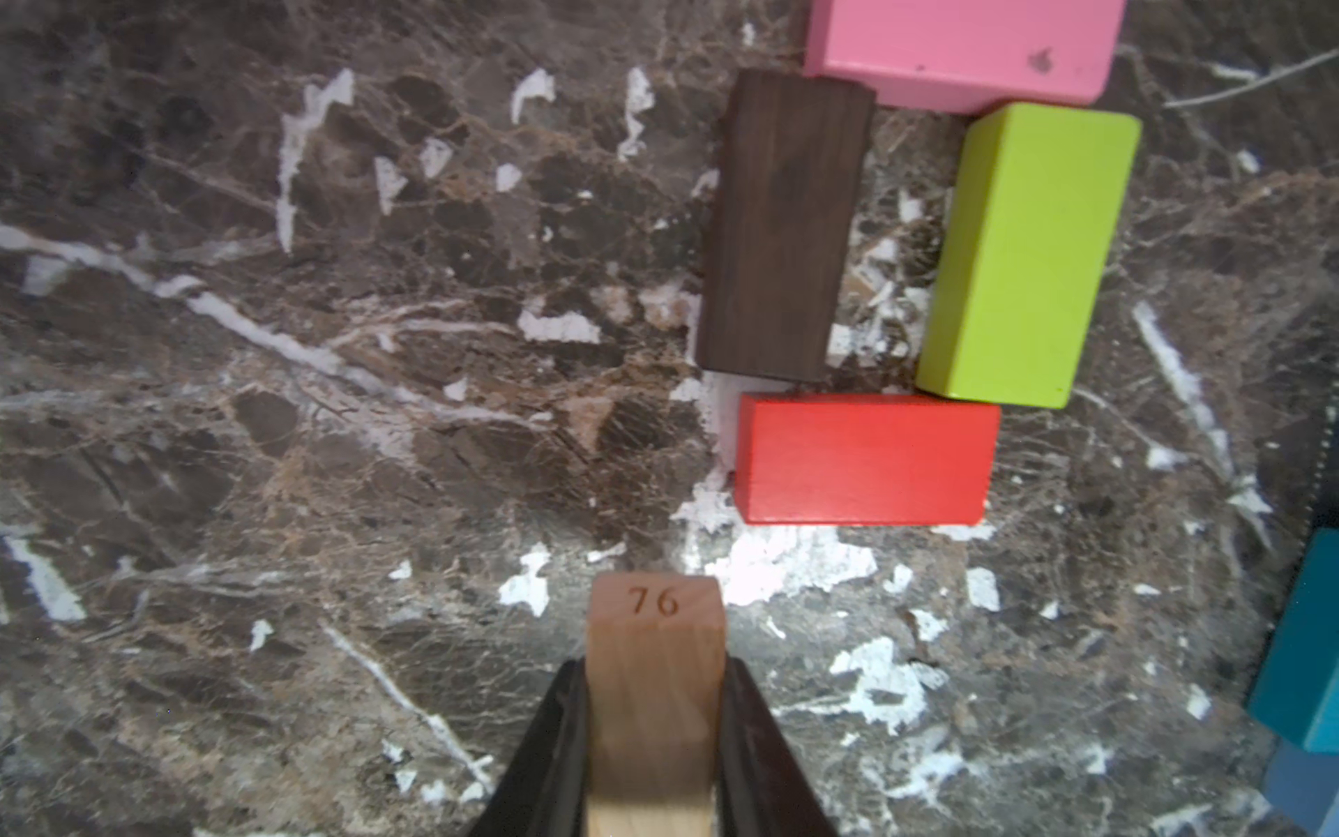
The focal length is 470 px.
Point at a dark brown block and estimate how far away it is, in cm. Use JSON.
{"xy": [797, 123], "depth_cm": 9.9}
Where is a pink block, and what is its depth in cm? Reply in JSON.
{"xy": [959, 56], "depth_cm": 9.7}
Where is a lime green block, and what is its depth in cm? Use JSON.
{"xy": [1043, 172], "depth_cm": 10.2}
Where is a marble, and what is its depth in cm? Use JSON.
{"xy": [341, 451], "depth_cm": 12.7}
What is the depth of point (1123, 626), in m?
0.142
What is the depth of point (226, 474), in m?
0.127
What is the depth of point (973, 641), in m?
0.142
